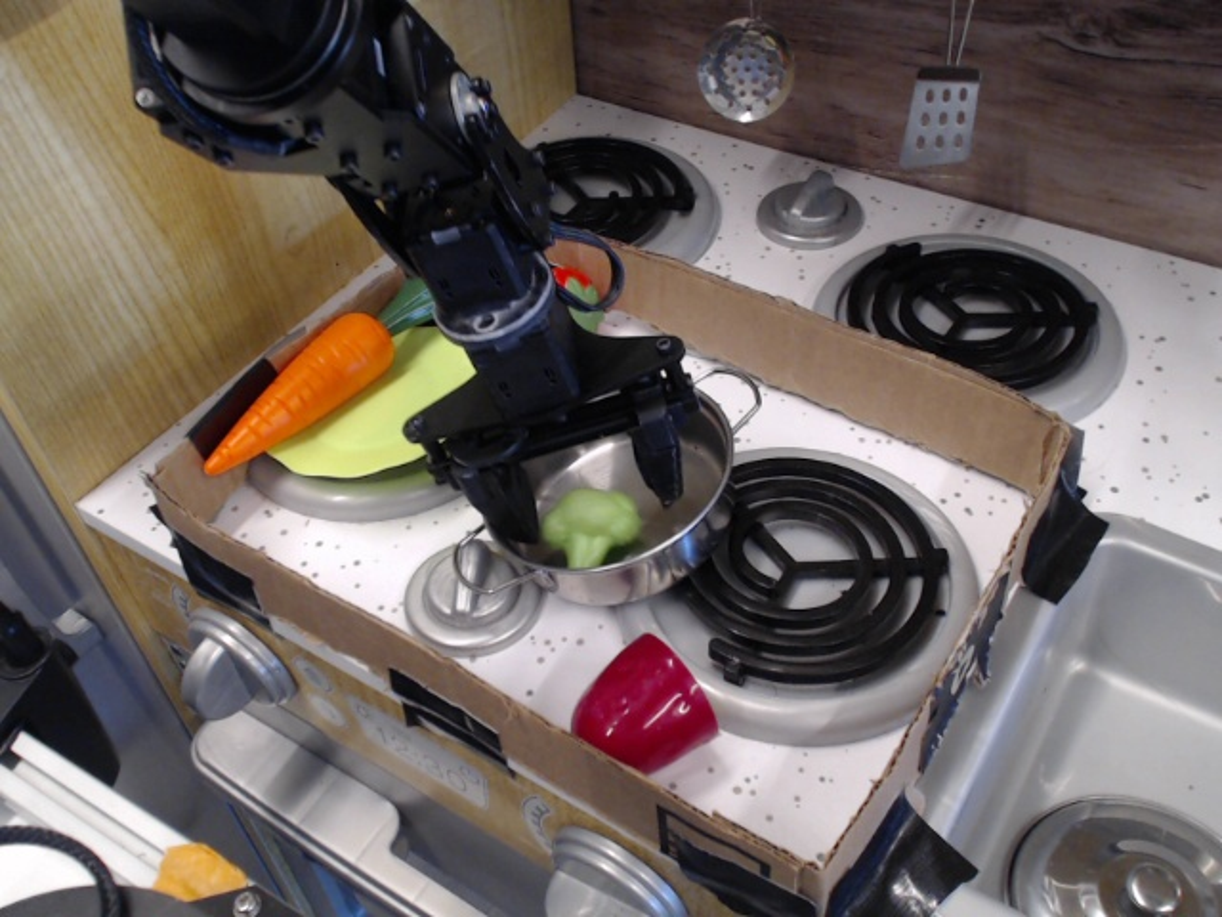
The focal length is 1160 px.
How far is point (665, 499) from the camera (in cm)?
42.4
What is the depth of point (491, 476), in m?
0.405
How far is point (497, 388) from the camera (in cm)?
37.8
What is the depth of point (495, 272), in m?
0.342
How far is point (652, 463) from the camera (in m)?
0.407
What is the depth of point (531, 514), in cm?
44.2
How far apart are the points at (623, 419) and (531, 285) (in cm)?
6.7
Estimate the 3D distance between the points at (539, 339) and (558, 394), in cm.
2.5
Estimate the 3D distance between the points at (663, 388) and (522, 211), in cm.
9.6
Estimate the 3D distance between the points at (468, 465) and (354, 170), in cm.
13.3
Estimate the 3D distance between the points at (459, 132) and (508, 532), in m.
0.173
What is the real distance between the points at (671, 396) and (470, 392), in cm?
7.0
